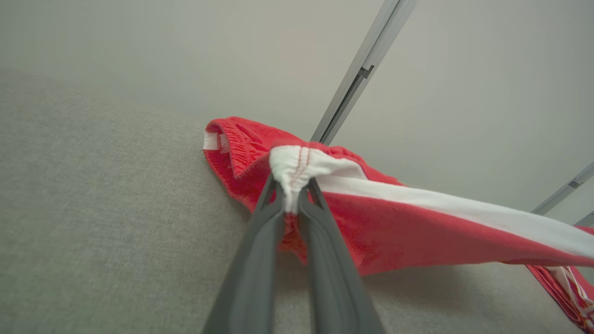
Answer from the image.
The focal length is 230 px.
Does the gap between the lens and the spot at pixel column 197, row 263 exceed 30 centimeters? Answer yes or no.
no

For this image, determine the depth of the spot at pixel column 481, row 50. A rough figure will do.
57 centimeters

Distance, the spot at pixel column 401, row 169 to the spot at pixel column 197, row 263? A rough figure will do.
76 centimeters

